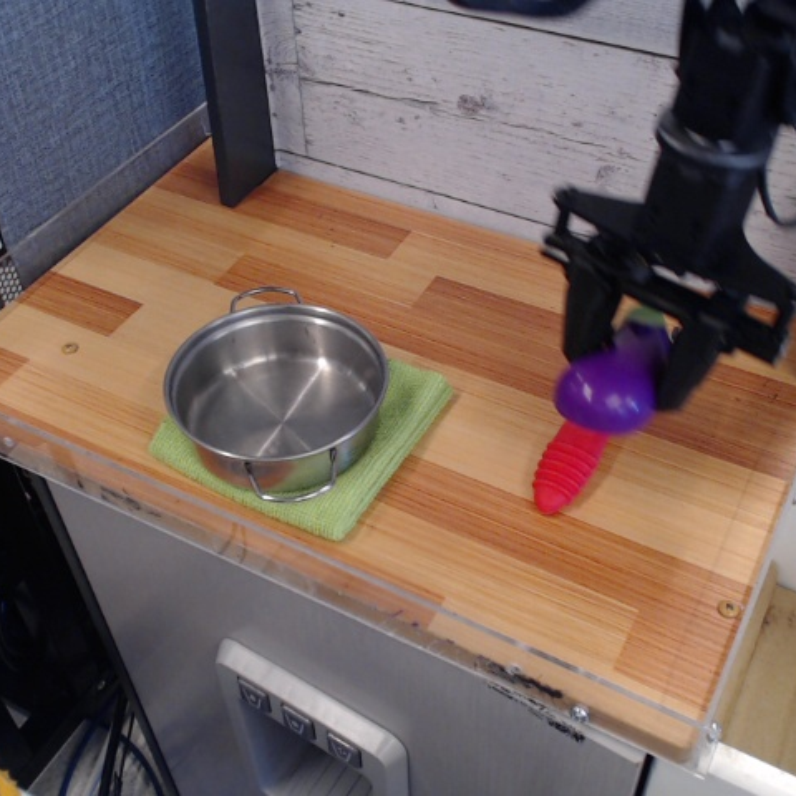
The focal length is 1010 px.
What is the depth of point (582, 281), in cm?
39.3
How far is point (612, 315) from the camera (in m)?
0.42
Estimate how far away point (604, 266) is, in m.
0.39
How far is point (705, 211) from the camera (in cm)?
35.2
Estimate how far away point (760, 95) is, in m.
0.32
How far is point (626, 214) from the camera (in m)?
0.39
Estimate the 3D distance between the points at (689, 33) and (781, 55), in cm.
3.3
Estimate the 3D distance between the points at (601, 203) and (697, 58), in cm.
7.5
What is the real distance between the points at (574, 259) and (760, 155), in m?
0.09
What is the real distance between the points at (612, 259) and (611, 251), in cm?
0.7
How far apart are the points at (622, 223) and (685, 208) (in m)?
0.03
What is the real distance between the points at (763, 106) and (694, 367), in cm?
9.9
